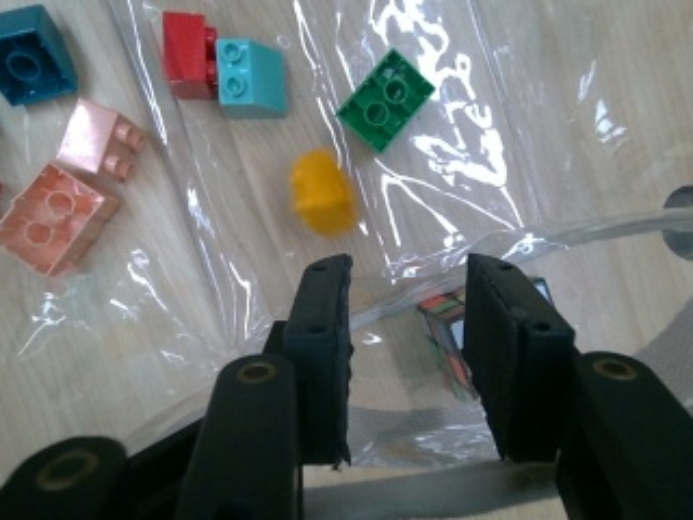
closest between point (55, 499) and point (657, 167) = point (55, 499)
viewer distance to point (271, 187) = 265 mm
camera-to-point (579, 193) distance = 285 mm
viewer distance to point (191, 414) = 259 mm
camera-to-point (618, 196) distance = 289 mm
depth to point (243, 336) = 267 mm
